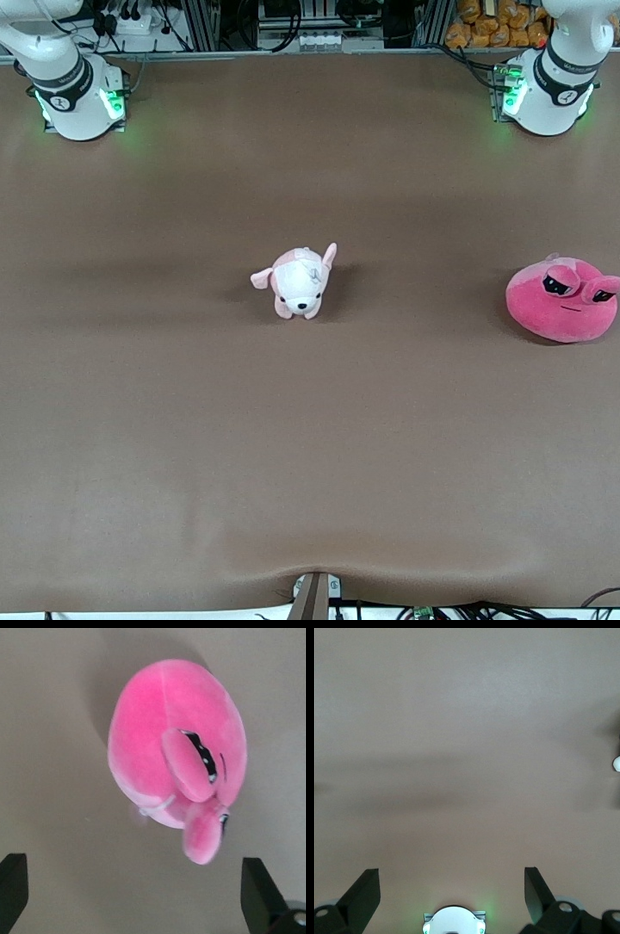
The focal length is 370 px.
fingertips to the pink toy seen at (179, 748), full move in tool frame pls
Right by 0.026 metres; up by 0.046 metres; forward by 0.123 metres
